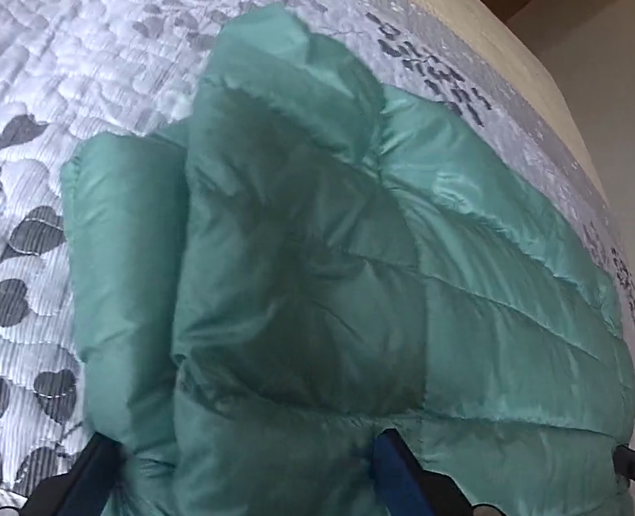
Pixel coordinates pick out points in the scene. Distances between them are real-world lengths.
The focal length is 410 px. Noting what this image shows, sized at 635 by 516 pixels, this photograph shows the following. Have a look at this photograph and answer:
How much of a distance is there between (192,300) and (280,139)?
0.065 m

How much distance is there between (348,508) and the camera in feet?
0.299

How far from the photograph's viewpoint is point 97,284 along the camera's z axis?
9.3cm

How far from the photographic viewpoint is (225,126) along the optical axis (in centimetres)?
11.4

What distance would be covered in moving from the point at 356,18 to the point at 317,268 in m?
0.346

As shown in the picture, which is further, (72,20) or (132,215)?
(72,20)

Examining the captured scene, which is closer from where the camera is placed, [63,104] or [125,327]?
[125,327]

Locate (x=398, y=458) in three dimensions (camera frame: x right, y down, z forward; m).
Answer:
(0.022, 0.050, 0.092)

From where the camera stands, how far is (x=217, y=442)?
0.077 meters

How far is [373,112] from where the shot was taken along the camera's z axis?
17.0cm

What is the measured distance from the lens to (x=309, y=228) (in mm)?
119

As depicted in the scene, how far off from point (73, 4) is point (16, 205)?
158 millimetres

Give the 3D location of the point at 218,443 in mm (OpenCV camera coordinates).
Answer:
(-20, 39, 77)

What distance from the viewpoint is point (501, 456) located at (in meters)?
0.141

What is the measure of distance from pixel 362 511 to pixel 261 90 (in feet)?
0.456

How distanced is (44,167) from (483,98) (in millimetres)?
471

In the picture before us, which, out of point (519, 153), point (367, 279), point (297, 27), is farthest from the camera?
point (519, 153)

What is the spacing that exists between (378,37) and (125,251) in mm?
358

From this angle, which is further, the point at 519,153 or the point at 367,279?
the point at 519,153

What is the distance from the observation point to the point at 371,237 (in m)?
0.135

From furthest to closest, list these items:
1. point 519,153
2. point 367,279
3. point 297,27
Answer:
1. point 519,153
2. point 297,27
3. point 367,279

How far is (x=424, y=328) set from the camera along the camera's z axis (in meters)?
0.133

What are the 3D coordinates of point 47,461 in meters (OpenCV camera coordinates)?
(-0.088, 0.066, 0.098)
